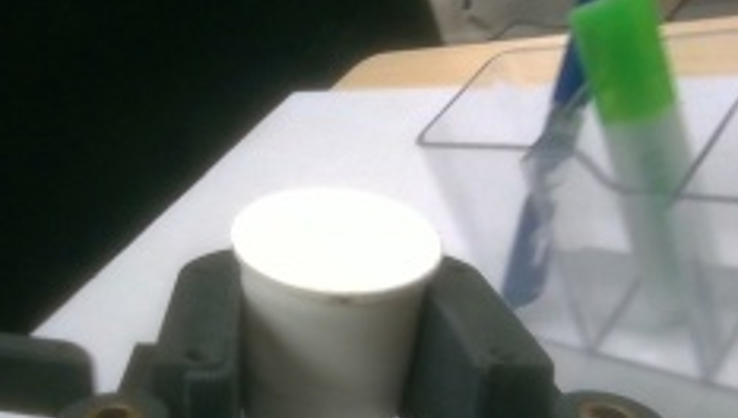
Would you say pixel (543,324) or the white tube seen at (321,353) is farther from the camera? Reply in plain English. Of pixel (543,324) and the white tube seen at (321,353), the one farther from the camera is pixel (543,324).
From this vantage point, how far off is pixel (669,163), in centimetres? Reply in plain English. From the lens, pixel (669,163) is about 24.3 cm away.
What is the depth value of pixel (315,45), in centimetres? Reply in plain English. In camera coordinates, pixel (315,45) has a depth of 140.7 cm.
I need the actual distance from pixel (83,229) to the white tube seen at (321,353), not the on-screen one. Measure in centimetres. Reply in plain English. The real-world distance between pixel (83,229) and the white tube seen at (321,353) is approximately 109.3 cm.
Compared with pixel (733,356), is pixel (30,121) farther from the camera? yes
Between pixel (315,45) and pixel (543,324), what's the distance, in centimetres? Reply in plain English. Going straight from pixel (315,45) to pixel (543,324) covers 119.2 cm.
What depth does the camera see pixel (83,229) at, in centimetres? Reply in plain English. By my estimate, pixel (83,229) is 107.6 cm from the camera.
